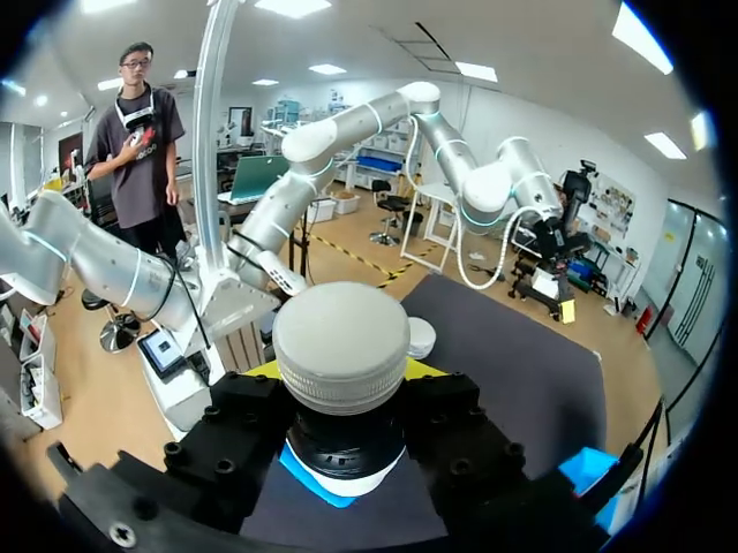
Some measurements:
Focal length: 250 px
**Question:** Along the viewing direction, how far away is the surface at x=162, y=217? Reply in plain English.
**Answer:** Approximately 96.4 cm.

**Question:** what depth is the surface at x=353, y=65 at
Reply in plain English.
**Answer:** About 334.9 cm from the camera.

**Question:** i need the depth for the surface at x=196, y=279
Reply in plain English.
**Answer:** Approximately 43.2 cm.

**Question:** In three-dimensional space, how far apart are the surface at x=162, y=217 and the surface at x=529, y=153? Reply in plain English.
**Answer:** 149.9 cm

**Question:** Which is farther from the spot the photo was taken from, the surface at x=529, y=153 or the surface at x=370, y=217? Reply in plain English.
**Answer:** The surface at x=370, y=217 is further.

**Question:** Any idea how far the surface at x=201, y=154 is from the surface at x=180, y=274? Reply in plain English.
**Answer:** 23.7 cm

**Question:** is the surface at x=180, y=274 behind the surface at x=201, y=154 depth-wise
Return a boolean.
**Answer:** True

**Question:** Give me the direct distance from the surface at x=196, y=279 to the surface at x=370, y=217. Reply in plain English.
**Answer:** Looks like 295.4 cm.

